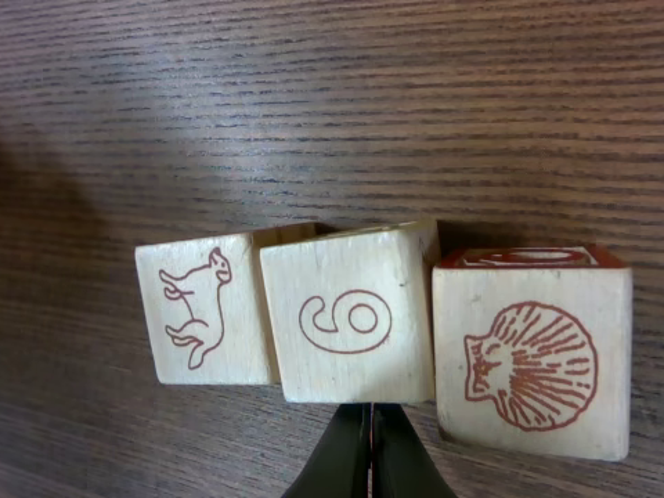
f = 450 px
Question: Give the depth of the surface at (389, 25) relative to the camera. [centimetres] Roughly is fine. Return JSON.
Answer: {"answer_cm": 10}

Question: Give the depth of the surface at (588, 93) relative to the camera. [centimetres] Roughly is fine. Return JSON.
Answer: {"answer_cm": 8}

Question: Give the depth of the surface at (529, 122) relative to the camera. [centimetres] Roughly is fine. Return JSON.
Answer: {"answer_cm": 9}

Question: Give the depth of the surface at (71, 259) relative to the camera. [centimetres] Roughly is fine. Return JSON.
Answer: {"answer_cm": 15}

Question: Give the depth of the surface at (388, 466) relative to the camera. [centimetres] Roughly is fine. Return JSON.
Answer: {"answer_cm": 6}

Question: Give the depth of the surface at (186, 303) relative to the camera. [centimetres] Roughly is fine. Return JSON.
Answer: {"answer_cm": 9}

